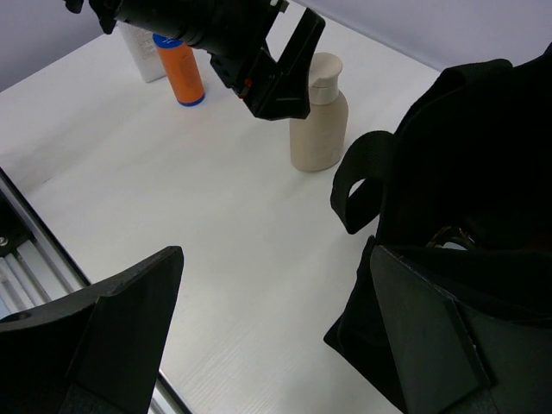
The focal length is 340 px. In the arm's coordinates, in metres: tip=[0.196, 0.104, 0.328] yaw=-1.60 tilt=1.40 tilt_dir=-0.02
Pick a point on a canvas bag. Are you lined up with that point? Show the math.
Canvas bag: pixel (483, 172)
Where the gripper would land if it went straight down: (289, 352)
Offset right in the image ≈ 0.197 m
Offset up in the image ≈ 0.140 m
Image right, in the arm's axes = (cos(yaw), sin(yaw)) = (cos(-1.60), sin(-1.60)) = (-0.029, -1.000)
Image up, in the arm's axes = (-sin(yaw), cos(yaw)) = (1.000, -0.029)
Move = offset right × image right + offset up × image up = 0.197 × (-0.029, -1.000) + 0.140 × (1.000, -0.029) = (0.134, -0.201) m
Target = tip + move = (0.196, 0.104) + (0.134, -0.201) = (0.330, -0.097) m
Length of the move = √(0.134² + (-0.201)²) = 0.242 m
Lined up (within 0.02 m)? 0.242 ≥ 0.02, so no
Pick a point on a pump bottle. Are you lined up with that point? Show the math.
Pump bottle: pixel (318, 116)
Where the gripper would land if it went straight down: (289, 352)
Offset right in the image ≈ 0.046 m
Offset up in the image ≈ 0.273 m
Image right, in the arm's axes = (cos(yaw), sin(yaw)) = (cos(-1.60), sin(-1.60)) = (-0.029, -1.000)
Image up, in the arm's axes = (-sin(yaw), cos(yaw)) = (1.000, -0.029)
Move = offset right × image right + offset up × image up = 0.046 × (-0.029, -1.000) + 0.273 × (1.000, -0.029) = (0.272, -0.054) m
Target = tip + move = (0.196, 0.104) + (0.272, -0.054) = (0.468, 0.050) m
Length of the move = √(0.272² + (-0.054)²) = 0.277 m
Lined up (within 0.02 m)? 0.277 ≥ 0.02, so no
